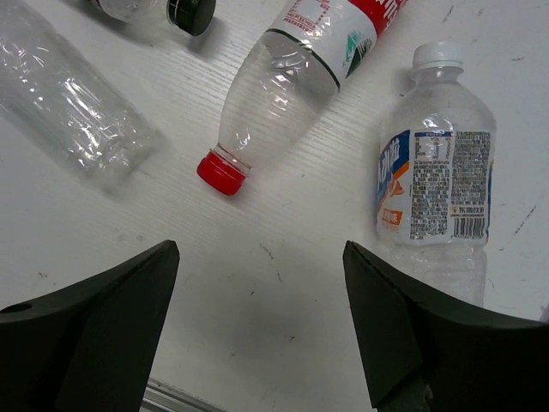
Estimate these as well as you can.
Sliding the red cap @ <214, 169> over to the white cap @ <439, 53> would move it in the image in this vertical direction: up.
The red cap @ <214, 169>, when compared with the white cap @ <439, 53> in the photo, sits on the left.
